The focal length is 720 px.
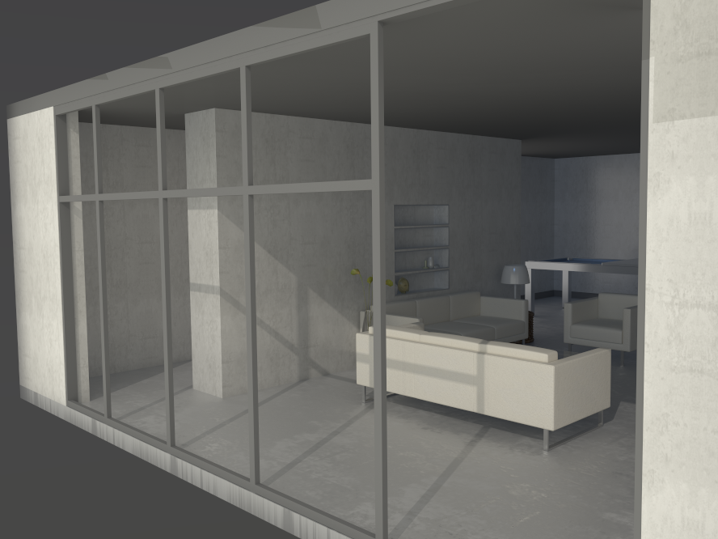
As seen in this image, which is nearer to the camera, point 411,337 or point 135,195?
point 135,195

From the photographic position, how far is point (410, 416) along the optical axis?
566cm

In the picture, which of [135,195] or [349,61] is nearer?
[349,61]

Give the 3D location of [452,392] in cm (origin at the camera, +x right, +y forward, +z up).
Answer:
(69, 534, -91)

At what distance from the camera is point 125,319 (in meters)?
7.35

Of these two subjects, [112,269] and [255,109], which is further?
[112,269]

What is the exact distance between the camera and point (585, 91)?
5.40m

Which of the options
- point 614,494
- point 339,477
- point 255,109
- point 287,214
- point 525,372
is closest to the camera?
point 614,494

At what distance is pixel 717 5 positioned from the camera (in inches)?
86.0

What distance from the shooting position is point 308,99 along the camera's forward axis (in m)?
5.64

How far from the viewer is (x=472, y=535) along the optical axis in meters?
3.59

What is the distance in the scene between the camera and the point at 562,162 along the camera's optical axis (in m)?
12.8

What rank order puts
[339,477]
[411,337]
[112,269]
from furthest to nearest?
[112,269] > [411,337] > [339,477]

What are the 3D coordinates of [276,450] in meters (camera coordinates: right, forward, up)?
(-0.56, 4.90, -1.23)

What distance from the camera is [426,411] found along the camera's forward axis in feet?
19.0

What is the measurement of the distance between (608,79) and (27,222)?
5.01m

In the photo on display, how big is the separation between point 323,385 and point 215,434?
159 centimetres

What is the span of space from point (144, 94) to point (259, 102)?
3.00ft

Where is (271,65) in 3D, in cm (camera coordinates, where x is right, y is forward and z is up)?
(-53, 432, 123)

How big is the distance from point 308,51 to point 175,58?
125cm

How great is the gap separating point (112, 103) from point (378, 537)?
4038mm

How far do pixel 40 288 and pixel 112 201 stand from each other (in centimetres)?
126

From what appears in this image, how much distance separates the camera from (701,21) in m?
2.22
